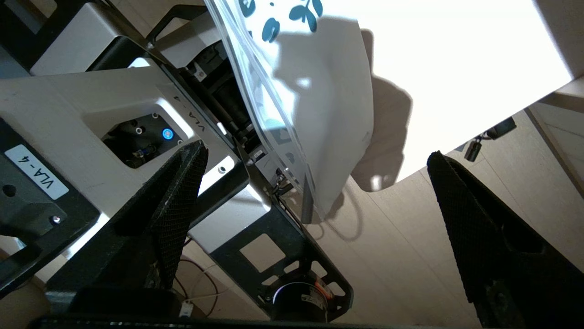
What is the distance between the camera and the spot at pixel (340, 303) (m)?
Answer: Approx. 0.484 meters.
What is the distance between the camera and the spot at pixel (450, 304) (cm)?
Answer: Approx. 124.1 centimeters.
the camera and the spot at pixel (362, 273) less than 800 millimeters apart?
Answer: No.
